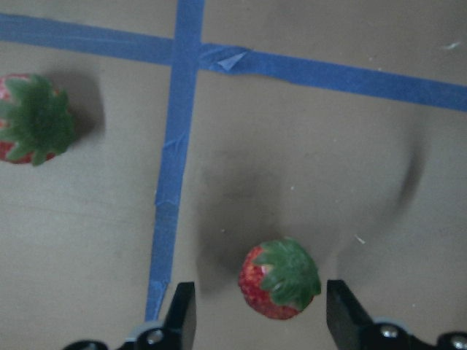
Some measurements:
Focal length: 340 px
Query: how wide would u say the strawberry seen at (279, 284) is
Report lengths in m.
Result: 0.031 meters
